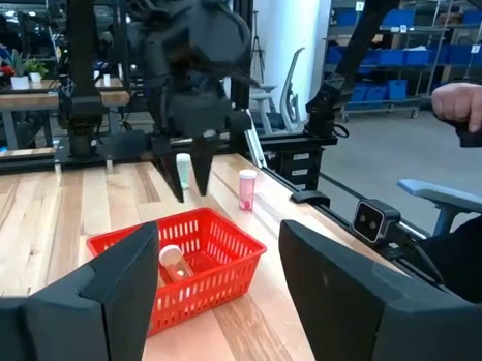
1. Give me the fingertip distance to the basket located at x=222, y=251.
28.9 centimetres
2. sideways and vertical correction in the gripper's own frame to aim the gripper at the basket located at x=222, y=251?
right 2.5 centimetres and down 15.7 centimetres
